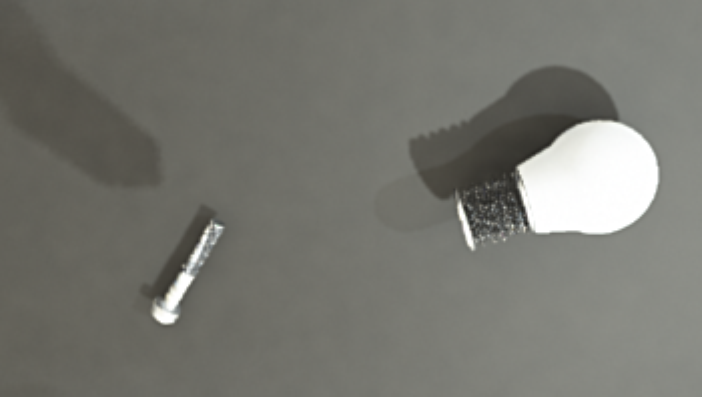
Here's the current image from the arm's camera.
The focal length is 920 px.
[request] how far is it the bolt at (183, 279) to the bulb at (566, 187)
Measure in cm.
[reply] 7.3 centimetres
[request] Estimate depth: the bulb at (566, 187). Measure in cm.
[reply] 15.8 centimetres
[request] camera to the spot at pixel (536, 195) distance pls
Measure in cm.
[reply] 16.0 centimetres
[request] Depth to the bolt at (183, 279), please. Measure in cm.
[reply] 17.6 centimetres
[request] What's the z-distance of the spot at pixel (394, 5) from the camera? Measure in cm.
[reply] 15.9 centimetres
